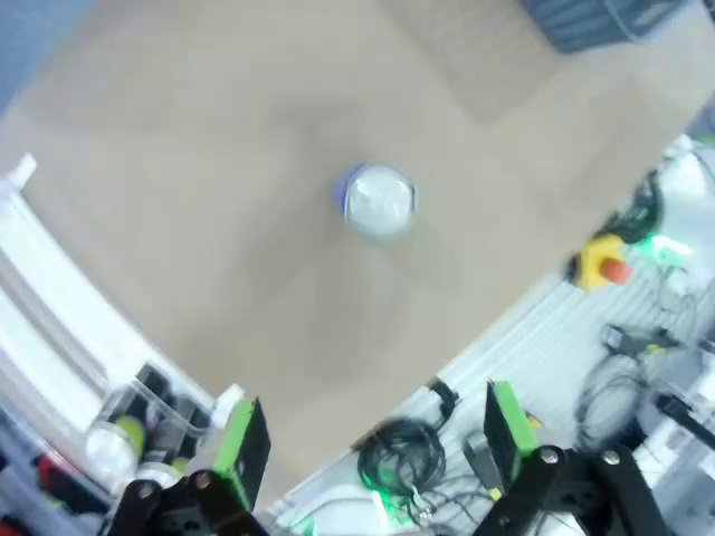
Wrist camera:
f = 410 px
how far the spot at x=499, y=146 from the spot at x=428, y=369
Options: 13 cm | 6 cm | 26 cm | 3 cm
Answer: 26 cm
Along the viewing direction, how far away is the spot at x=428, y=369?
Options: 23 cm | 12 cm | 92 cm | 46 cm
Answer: 46 cm
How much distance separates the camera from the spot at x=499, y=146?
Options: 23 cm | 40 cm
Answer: 40 cm
